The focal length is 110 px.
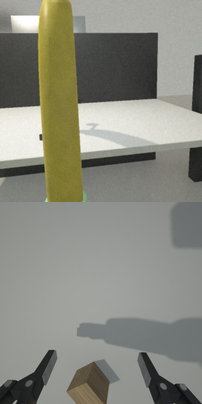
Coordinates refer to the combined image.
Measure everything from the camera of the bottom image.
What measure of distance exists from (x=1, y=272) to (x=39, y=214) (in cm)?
9.1

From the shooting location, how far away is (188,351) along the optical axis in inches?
4.81

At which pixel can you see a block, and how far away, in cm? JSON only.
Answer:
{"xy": [89, 386], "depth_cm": 12.2}

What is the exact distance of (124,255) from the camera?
0.112 metres

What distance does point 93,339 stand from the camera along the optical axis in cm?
14.3

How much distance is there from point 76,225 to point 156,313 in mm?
126

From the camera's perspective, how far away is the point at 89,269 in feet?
0.402

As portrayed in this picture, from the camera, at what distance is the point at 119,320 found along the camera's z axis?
0.130 meters

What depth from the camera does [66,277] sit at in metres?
0.130

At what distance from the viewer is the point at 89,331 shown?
0.141 metres

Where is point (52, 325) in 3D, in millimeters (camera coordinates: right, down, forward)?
(-67, 31, 151)

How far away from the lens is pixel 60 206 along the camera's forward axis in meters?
0.113

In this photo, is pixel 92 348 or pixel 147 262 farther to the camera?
pixel 92 348

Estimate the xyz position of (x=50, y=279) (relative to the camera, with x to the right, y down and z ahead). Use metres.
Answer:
(-0.062, -0.029, 0.135)

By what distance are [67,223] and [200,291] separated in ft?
0.493

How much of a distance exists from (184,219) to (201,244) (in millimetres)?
27

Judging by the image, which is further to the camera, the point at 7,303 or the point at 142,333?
the point at 7,303

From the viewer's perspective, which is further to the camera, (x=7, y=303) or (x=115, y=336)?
(x=7, y=303)
